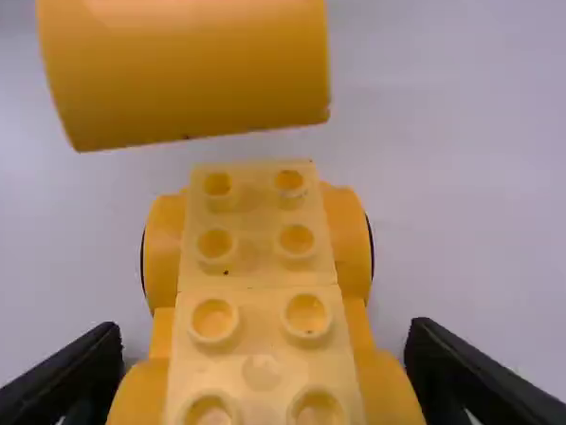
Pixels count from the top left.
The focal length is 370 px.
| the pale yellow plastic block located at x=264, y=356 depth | 64 mm |
